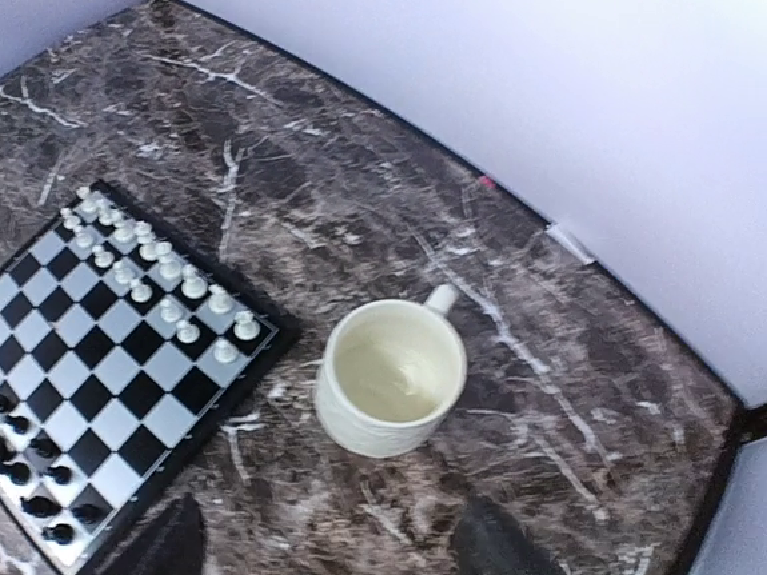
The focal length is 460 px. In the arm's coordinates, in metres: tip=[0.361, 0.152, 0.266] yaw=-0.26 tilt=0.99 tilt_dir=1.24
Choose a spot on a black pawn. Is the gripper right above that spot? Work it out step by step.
Black pawn: pixel (62, 534)
Where the gripper would land: (296, 534)
Offset right in the image ~ -0.177 m
Offset up in the image ~ -0.021 m
Image right, in the arm's axes = (cos(yaw), sin(yaw)) = (cos(-0.26), sin(-0.26)) = (0.966, -0.257)
Image up, in the arm's axes = (-sin(yaw), cos(yaw)) = (0.257, 0.966)
Move = offset right * image right + offset up * image up = -0.177 * (0.966, -0.257) + (-0.021) * (0.257, 0.966) = (-0.176, 0.025) m
New position = tip + move = (0.361, 0.152) + (-0.176, 0.025) = (0.185, 0.177) m
Distance to move = sqrt((-0.176)**2 + 0.025**2) = 0.178 m
Lined up (within 0.02 m)? 0.178 >= 0.02, so no
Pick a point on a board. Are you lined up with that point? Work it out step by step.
Board: pixel (123, 400)
Where the gripper would land: (296, 534)
Offset right in the image ~ -0.141 m
Offset up in the image ~ 0.093 m
Image right, in the arm's axes = (cos(yaw), sin(yaw)) = (cos(-0.26), sin(-0.26)) = (0.966, -0.257)
Image up, in the arm's axes = (-sin(yaw), cos(yaw)) = (0.257, 0.966)
Move = offset right * image right + offset up * image up = -0.141 * (0.966, -0.257) + 0.093 * (0.257, 0.966) = (-0.112, 0.126) m
New position = tip + move = (0.361, 0.152) + (-0.112, 0.126) = (0.249, 0.278) m
Distance to move = sqrt((-0.112)**2 + 0.126**2) = 0.169 m
Lined up (within 0.02 m)? 0.169 >= 0.02, so no
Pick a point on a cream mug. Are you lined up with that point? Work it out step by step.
Cream mug: pixel (392, 367)
Where the gripper would land: (296, 534)
Offset right in the image ~ 0.074 m
Offset up in the image ~ 0.130 m
Image right, in the arm's axes = (cos(yaw), sin(yaw)) = (cos(-0.26), sin(-0.26)) = (0.966, -0.257)
Image up, in the arm's axes = (-sin(yaw), cos(yaw)) = (0.257, 0.966)
Move = offset right * image right + offset up * image up = 0.074 * (0.966, -0.257) + 0.130 * (0.257, 0.966) = (0.105, 0.107) m
New position = tip + move = (0.361, 0.152) + (0.105, 0.107) = (0.466, 0.259) m
Distance to move = sqrt(0.105**2 + 0.107**2) = 0.150 m
Lined up (within 0.02 m)? 0.150 >= 0.02, so no
